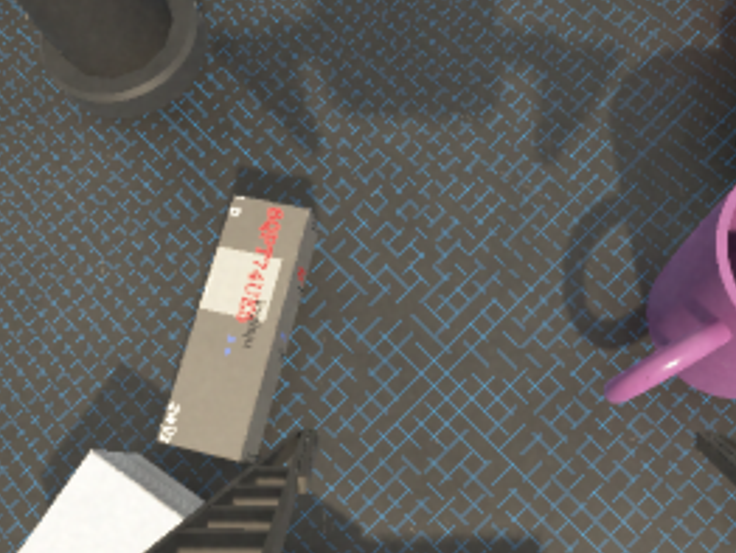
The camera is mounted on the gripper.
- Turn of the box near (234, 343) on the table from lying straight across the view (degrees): 76°
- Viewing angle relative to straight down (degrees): 18°
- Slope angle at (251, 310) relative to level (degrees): 0°
